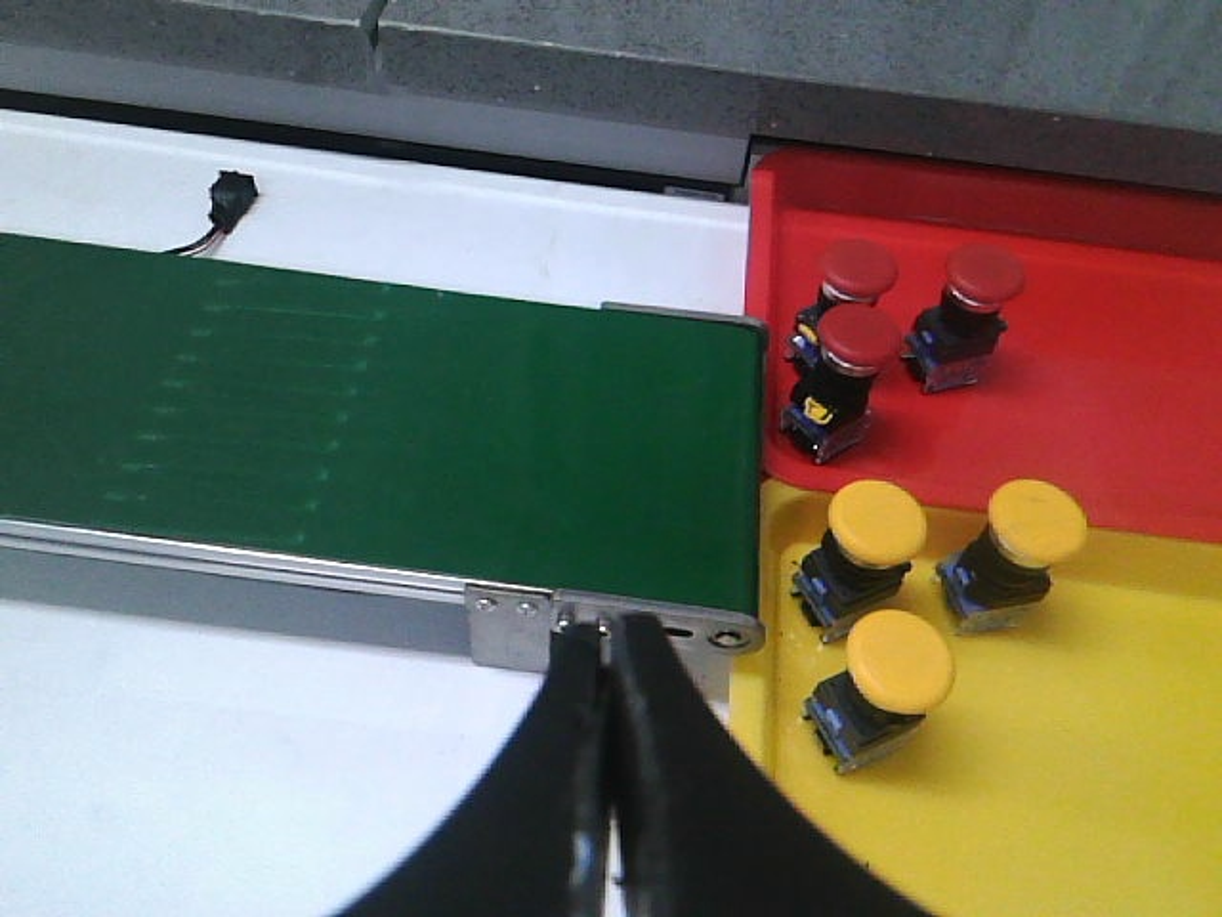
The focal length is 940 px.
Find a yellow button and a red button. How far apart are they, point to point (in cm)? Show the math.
Yellow button: pixel (902, 663), depth ≈ 33.2 cm
Red button: pixel (860, 268), depth ≈ 45.3 cm
Offset in the image plane ≈ 16.2 cm
Depth offset = 45.3 − 33.2 = 12.1 cm
Straight-line distance = √(offset in the image plane² + depth offset²) = √(16.2² + 12.1²) = 20.2 cm
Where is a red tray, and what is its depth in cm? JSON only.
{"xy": [1096, 400], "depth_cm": 51.0}
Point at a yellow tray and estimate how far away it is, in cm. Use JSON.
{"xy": [1058, 791], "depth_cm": 38.2}
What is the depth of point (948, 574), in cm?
41.7
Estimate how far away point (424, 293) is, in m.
0.439
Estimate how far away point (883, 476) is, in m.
0.472
